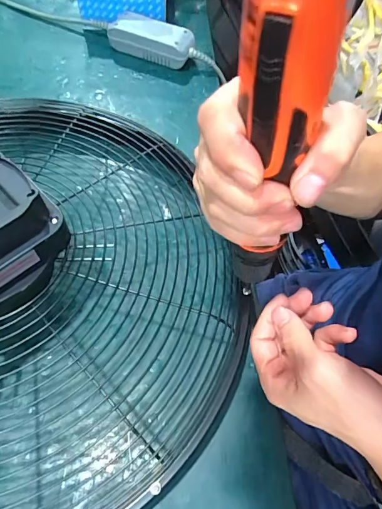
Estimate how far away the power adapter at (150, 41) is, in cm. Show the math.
Edges: (107, 26), (189, 52)
Actual span ~ 12.8 cm
Apparent span = sqrt((189 - 107)**2 + (52 - 26)**2) = 86 px
Focal length ~ 360 px
Distance = focal length * actual span / apparent span = 360 * 12.8 / 86 = 53.6 cm
